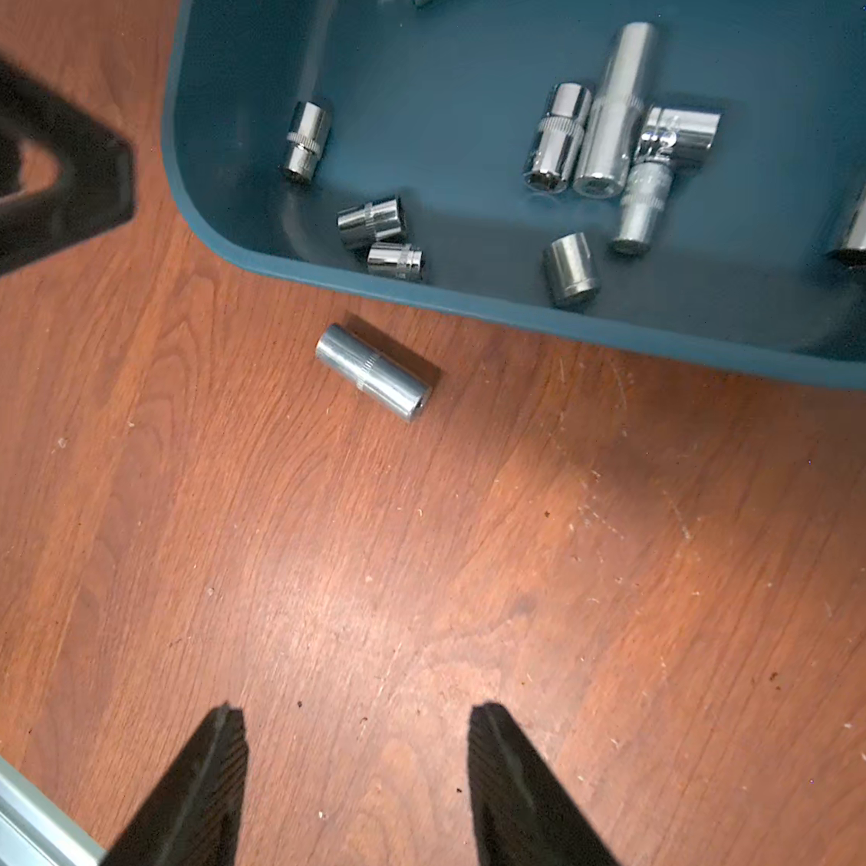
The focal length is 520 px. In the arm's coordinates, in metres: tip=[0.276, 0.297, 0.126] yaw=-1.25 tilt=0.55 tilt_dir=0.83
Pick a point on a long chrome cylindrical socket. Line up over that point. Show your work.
Long chrome cylindrical socket: pixel (350, 358)
Spot straight below the gripper: (454, 588)
Offset right in the image: about -0.039 m
Offset up in the image: about 0.086 m
Image right, in the arm's axes = (cos(yaw), sin(yaw)) = (cos(-1.25), sin(-1.25)) = (0.315, -0.949)
Image up, in the arm's axes = (-sin(yaw), cos(yaw)) = (0.949, 0.315)
Move = offset right * image right + offset up * image up = -0.039 * (0.315, -0.949) + 0.086 * (0.949, 0.315) = (0.069, 0.064) m
Goal = tip + move = (0.276, 0.297) + (0.069, 0.064) = (0.345, 0.361) m
Length of the move = sqrt(0.069^2 + 0.064^2) = 0.094 m
Already lined up (within 0.02 m)? 0.094 >= 0.02, so no
